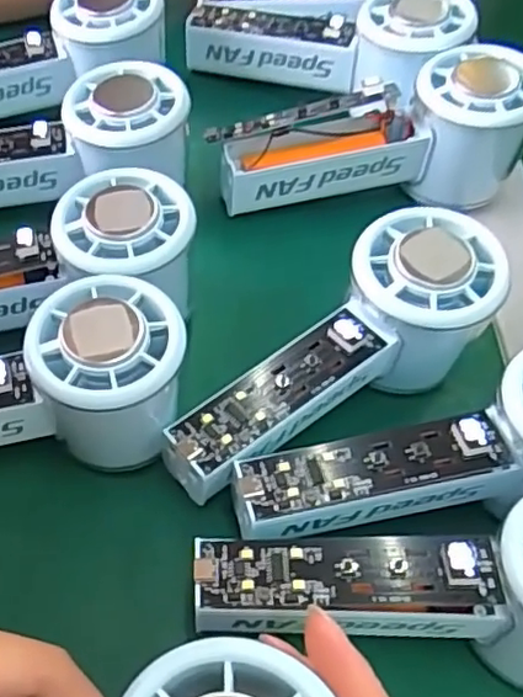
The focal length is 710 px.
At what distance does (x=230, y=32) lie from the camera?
0.429 metres

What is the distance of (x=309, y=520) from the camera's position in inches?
10.17

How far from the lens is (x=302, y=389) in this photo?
280 millimetres

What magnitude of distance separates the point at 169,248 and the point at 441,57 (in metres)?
0.192

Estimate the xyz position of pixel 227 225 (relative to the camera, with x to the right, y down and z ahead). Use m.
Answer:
(-0.022, -0.065, 0.400)

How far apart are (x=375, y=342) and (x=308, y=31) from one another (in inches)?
8.64

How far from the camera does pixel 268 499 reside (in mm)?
252

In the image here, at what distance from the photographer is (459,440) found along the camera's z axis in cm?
26.7

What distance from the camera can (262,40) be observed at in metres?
0.426

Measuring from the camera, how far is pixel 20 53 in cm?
37.9

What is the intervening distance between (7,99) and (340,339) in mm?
233

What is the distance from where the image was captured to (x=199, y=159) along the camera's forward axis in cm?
37.7

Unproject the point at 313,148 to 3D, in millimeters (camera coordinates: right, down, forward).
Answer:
(21, -97, 377)

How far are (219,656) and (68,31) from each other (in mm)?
324

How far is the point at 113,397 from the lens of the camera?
0.235 metres

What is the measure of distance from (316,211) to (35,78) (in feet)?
0.543

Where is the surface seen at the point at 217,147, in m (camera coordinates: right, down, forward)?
(-0.026, -0.100, 0.373)
